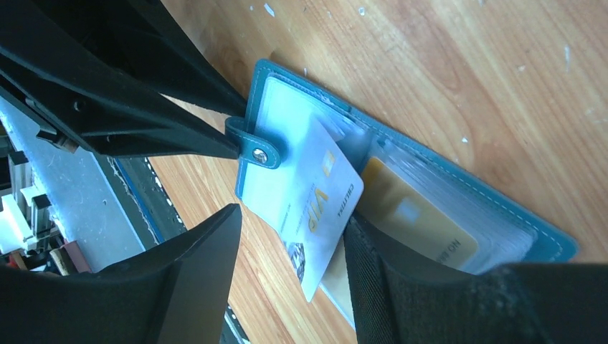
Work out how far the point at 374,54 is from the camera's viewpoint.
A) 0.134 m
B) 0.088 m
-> A
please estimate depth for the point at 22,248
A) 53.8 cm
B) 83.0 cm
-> B
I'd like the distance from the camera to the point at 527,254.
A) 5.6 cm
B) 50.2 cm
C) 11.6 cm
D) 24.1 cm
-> C
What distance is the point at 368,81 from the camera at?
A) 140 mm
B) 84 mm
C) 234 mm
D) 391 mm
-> A
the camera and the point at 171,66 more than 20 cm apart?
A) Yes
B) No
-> B
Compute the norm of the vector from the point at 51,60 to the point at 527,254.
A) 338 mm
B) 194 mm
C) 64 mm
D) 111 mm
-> B
